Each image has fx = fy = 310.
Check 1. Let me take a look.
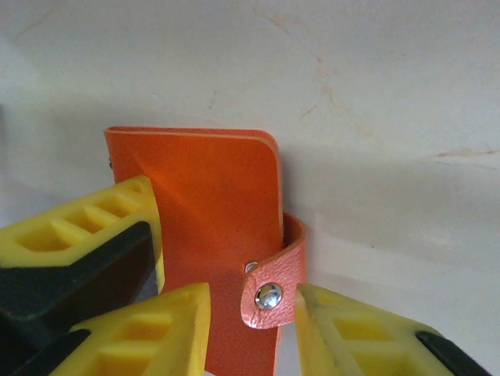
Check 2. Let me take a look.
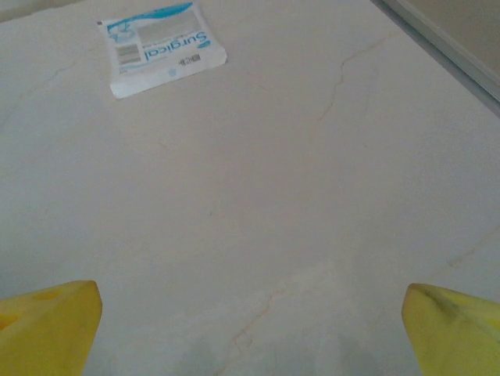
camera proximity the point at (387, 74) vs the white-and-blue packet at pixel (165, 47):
point at (387, 74)
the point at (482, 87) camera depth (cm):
21.8
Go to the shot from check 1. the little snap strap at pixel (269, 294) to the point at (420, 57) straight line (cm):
8.4
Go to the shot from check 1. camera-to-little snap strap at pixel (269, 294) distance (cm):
10.4
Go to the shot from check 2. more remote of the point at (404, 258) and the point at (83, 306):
point at (404, 258)
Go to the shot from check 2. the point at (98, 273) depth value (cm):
17.4
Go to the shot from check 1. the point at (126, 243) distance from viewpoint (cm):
7.8
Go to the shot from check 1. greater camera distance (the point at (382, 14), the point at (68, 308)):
point at (382, 14)
